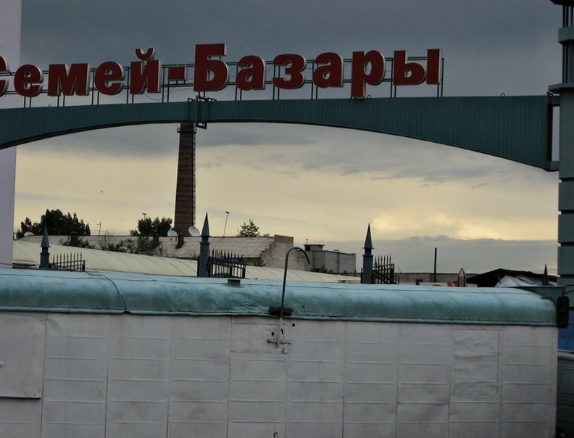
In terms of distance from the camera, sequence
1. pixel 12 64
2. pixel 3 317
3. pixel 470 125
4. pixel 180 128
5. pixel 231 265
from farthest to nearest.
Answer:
pixel 180 128 > pixel 12 64 > pixel 231 265 > pixel 470 125 > pixel 3 317

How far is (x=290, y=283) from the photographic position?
16.8 m

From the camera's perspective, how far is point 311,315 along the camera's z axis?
636 inches

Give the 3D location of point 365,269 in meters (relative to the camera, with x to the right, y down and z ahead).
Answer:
(1.93, 1.24, 24.93)

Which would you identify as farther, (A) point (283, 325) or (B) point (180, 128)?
(B) point (180, 128)

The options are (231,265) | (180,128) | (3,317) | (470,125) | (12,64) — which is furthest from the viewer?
(180,128)

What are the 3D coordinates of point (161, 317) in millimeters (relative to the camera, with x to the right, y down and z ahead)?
(-1917, 1516, 15537)

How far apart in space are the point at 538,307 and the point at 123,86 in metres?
15.7

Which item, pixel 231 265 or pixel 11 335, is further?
pixel 231 265

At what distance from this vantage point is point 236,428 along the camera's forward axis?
51.2 ft

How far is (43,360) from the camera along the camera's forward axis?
14.9 metres

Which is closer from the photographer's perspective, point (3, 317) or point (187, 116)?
point (3, 317)

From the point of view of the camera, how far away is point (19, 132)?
28377 mm

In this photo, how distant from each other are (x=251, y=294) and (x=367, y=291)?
208 centimetres

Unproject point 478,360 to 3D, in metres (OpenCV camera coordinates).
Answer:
(3.20, 2.35, 16.98)

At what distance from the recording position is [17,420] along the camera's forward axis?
582 inches

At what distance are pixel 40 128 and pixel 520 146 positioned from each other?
13.3 metres

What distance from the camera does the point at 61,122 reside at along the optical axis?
27.9 m

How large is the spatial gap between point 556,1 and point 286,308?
9.80m

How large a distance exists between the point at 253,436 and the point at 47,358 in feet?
11.0

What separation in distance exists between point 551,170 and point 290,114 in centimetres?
670

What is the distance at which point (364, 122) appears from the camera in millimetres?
24472

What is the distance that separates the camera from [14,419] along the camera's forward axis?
48.4 ft
